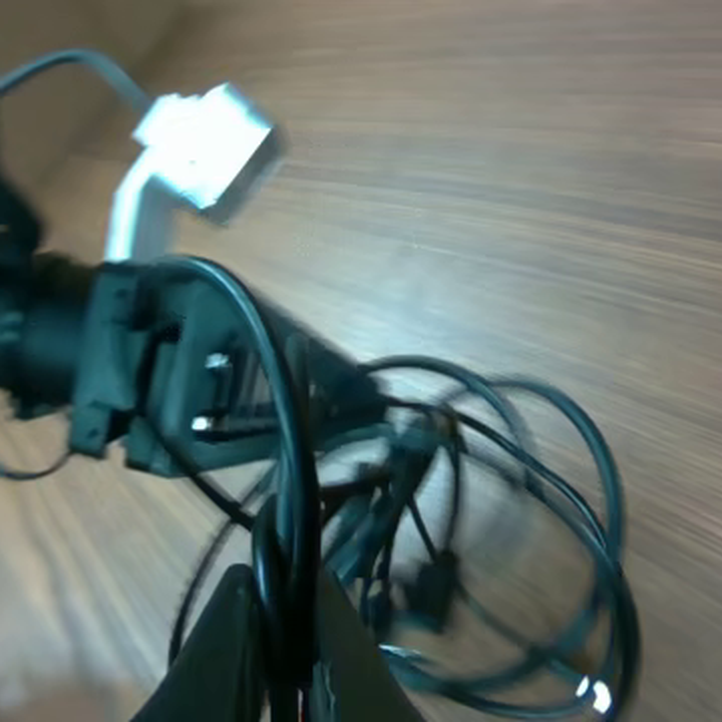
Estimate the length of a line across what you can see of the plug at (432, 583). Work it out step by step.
Actual size ~ 3.8 cm
Edges: (419, 625), (442, 552)
Size in the image = sqrt((442 - 419)**2 + (625 - 552)**2) = 77 px
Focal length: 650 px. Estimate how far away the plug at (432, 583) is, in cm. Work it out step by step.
Depth = focal length * actual size / size in the image = 650 * 3.8 / 77 = 32.1 cm
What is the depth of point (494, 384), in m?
0.370
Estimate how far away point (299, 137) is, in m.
0.606
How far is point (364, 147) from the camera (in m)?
0.544
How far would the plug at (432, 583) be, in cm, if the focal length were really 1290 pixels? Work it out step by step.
Depth = focal length * actual size / size in the image = 1290 * 3.8 / 77 = 63.7 cm
